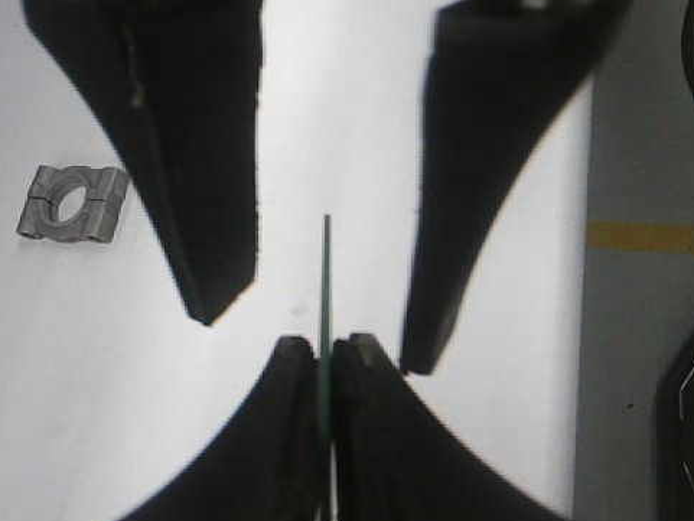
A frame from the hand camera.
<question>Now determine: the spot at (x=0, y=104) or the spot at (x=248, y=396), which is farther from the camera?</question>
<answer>the spot at (x=0, y=104)</answer>
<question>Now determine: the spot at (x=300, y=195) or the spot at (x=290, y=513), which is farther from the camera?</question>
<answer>the spot at (x=300, y=195)</answer>
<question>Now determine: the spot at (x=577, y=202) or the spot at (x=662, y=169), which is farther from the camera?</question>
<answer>the spot at (x=662, y=169)</answer>
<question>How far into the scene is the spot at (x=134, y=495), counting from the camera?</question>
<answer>300mm</answer>
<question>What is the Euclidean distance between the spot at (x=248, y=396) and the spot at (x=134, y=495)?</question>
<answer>226mm</answer>
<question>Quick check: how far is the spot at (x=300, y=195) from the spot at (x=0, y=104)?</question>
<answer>209mm</answer>
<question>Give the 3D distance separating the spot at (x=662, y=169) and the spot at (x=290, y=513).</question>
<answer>1061mm</answer>
